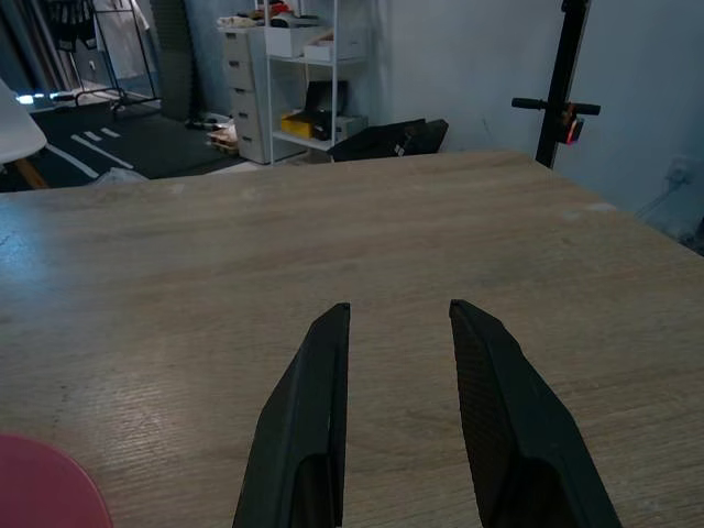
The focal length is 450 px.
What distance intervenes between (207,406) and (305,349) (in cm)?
18.3

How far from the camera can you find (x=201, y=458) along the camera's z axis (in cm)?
21.3

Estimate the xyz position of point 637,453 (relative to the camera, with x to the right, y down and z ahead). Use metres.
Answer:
(0.134, 0.093, 0.212)

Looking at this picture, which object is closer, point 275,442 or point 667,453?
point 275,442

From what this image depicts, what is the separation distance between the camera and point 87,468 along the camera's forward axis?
0.678 feet

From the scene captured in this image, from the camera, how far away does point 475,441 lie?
0.271ft

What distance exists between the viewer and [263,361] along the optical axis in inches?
10.56

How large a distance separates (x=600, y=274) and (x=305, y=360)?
33.3cm

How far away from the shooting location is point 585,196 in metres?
0.47

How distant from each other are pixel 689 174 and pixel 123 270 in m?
1.43

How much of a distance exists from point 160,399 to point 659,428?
263mm

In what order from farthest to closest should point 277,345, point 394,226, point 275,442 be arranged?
point 394,226
point 277,345
point 275,442

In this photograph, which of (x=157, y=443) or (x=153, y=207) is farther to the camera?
(x=153, y=207)

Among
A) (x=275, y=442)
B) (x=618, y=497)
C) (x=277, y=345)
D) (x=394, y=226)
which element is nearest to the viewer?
(x=275, y=442)

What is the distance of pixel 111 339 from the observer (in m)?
0.29

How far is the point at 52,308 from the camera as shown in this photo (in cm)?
31.5

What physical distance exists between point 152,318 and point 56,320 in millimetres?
67

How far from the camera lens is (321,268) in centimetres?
35.5

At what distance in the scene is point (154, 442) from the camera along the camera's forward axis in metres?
0.22

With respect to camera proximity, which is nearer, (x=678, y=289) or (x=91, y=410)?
(x=91, y=410)

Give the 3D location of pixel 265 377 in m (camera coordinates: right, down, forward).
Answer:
(-0.053, 0.070, 0.257)

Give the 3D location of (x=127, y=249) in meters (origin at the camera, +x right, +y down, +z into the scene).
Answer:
(-0.202, -0.008, 0.386)

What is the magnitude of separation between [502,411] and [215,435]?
7.57 inches
